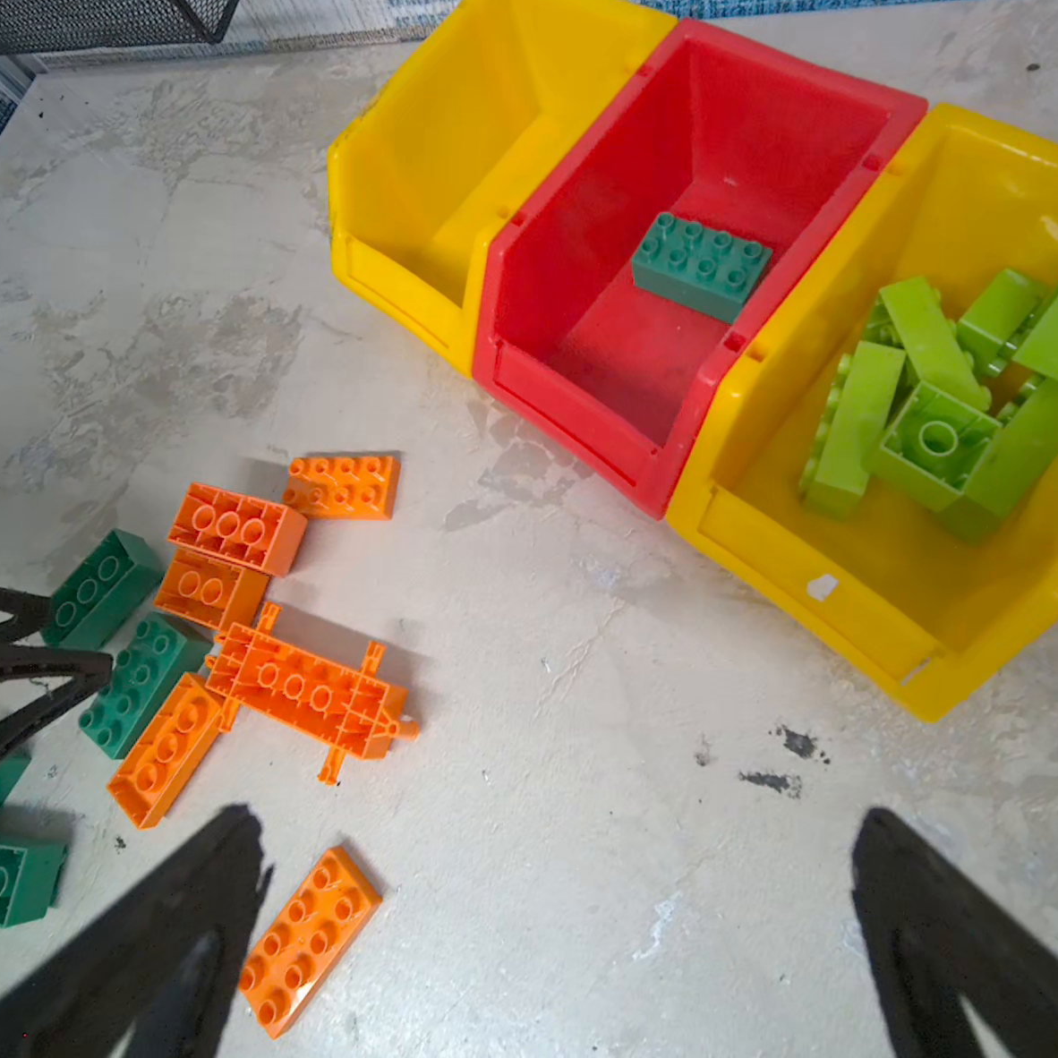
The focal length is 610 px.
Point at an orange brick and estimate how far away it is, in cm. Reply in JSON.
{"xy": [337, 899], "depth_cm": 25.9}
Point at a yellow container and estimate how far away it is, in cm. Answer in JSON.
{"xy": [981, 201], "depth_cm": 23.9}
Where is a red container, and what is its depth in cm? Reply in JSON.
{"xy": [742, 138], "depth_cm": 29.7}
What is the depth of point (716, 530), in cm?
24.3
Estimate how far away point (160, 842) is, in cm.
30.2
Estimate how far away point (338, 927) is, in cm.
25.9
